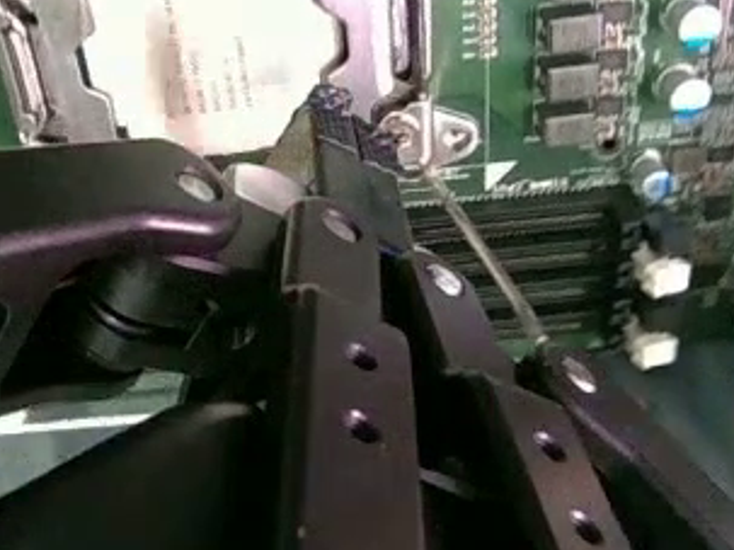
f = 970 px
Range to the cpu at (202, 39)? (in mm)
175 mm
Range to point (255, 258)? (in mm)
114 mm
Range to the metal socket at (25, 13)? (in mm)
173 mm
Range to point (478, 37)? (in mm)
190 mm
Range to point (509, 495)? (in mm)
88 mm
